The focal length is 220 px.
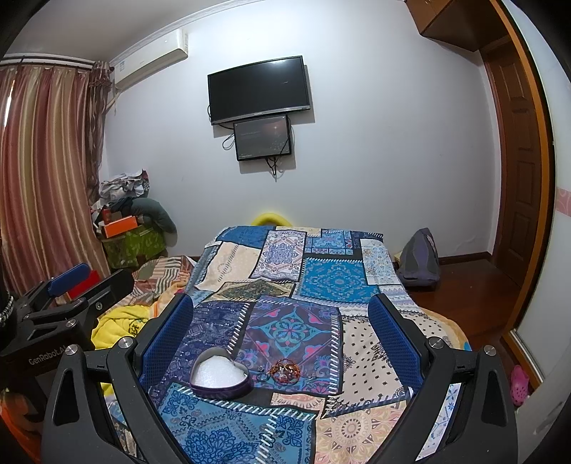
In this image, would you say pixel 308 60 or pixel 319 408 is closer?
pixel 319 408

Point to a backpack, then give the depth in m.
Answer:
[419, 259], 1.319 m

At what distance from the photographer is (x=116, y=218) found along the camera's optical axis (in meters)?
1.385

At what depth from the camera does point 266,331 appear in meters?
0.414

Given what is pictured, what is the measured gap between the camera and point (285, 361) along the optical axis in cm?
36.0

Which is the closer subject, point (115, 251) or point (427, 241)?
point (427, 241)

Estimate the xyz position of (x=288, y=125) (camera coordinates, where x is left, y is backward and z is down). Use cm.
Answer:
(-6.9, -136.4, -75.4)

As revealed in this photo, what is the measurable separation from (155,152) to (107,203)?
24.69 inches

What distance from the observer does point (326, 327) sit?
1.342ft

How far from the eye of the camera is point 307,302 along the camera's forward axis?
0.538 m

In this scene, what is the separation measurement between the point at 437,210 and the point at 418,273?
0.578 metres

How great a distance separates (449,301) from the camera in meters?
1.110

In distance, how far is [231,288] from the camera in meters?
0.650

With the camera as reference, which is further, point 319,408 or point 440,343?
point 319,408

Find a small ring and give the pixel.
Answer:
(262,377)

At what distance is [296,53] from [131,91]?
5.305 feet

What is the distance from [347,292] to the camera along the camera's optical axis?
63.0 centimetres

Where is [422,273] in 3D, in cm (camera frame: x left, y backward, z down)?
(-97.8, -125.0, 25.3)

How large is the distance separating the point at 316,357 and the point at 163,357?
349mm
